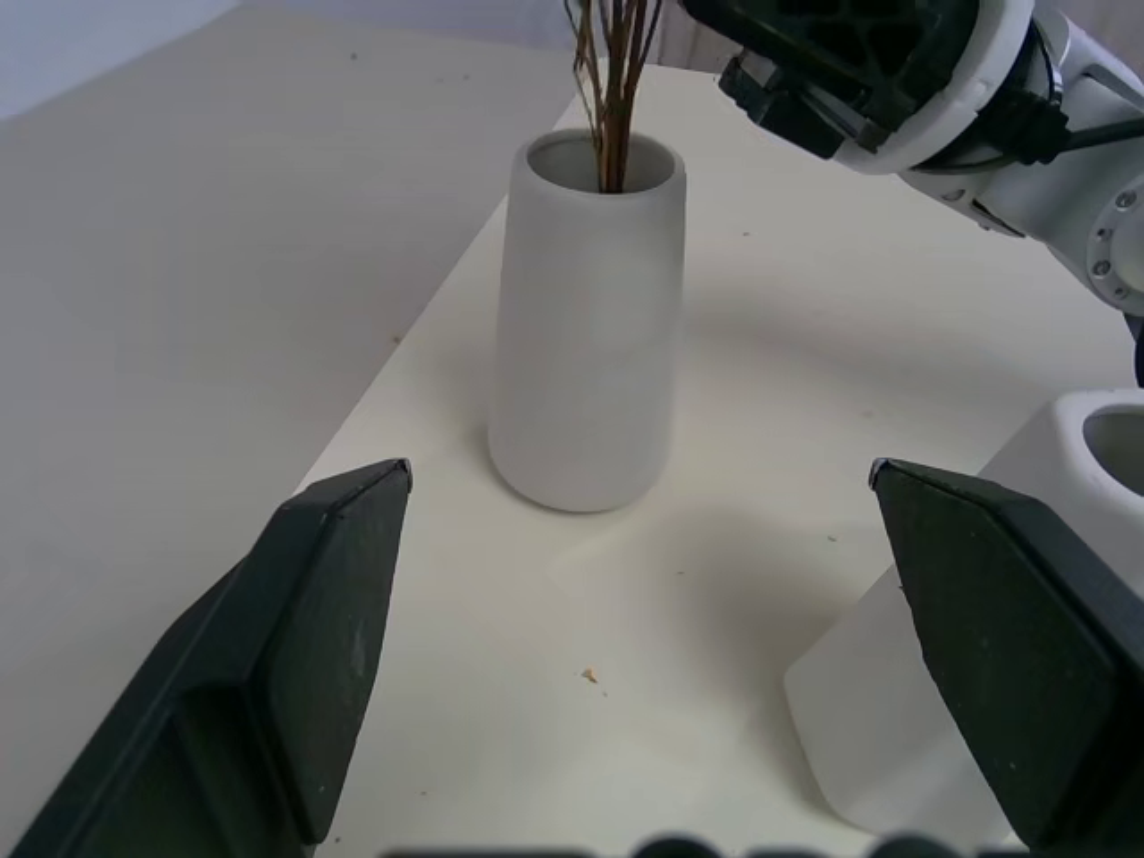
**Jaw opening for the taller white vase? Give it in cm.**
6.8

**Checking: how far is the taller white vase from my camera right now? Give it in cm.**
24.0

